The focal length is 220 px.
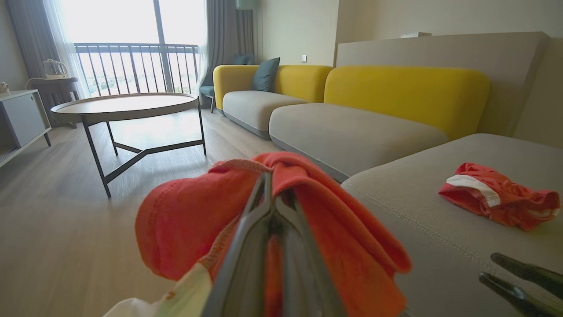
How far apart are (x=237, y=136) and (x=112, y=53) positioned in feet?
7.35

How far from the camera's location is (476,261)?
0.39 meters

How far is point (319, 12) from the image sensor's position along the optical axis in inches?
85.95

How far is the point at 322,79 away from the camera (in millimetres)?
1985

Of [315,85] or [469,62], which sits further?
[315,85]

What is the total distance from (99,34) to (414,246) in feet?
12.32

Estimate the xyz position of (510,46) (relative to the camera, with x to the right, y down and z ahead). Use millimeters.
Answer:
(1189, -541, 1035)

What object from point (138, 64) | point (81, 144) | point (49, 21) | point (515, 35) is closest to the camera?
point (515, 35)

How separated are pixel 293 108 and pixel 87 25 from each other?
2903mm

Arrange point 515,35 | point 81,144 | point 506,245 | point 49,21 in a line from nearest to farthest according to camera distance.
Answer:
point 506,245, point 515,35, point 81,144, point 49,21

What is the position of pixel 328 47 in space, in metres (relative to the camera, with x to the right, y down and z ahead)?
(0.497, -1.060, 2.180)

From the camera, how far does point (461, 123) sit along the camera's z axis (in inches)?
44.49

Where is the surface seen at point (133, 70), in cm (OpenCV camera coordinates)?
(-202.5, -112.2, 294.7)

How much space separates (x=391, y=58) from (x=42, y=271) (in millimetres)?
2214

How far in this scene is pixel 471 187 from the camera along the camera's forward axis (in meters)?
0.44

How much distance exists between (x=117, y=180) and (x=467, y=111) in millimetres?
2042

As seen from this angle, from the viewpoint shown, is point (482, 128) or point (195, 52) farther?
point (195, 52)

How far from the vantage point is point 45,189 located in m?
1.19

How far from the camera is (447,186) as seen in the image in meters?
0.49

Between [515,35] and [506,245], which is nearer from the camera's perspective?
[506,245]

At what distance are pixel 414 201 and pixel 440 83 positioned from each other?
984mm

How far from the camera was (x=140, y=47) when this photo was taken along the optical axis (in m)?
2.90

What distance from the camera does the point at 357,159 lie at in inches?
41.65
